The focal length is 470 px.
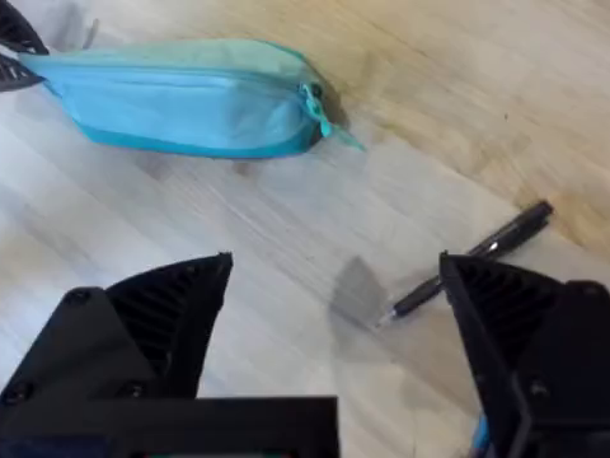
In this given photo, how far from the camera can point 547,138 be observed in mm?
311

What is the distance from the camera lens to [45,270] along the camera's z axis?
44.8cm

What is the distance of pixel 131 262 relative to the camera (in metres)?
0.418

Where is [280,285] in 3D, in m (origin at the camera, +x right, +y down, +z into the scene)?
(-0.019, 0.045, 0.371)

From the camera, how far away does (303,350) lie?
1.189ft

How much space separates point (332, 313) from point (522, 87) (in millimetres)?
215

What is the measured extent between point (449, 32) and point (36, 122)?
386 millimetres

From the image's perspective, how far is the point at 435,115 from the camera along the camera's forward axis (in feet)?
1.105

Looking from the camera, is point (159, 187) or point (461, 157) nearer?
point (461, 157)

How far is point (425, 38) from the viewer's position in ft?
1.121

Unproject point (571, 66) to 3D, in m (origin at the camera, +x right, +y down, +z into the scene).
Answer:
(0.183, -0.112, 0.308)

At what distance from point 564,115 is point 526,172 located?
0.046 metres

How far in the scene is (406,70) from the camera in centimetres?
34.5

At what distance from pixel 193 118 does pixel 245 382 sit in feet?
0.680

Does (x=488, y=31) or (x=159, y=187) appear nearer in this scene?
(x=488, y=31)

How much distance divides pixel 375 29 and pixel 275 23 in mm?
85

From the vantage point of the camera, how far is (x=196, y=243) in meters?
0.397

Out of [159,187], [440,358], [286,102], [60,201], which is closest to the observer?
[286,102]

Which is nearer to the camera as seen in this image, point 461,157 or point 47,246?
point 461,157

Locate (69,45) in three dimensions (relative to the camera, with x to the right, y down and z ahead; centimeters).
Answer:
(-22.2, -17.4, 45.1)

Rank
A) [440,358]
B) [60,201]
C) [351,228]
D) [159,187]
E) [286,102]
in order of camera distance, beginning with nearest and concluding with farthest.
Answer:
[286,102] < [440,358] < [351,228] < [159,187] < [60,201]

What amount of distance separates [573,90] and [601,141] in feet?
0.130

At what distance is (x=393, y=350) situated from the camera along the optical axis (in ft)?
1.115
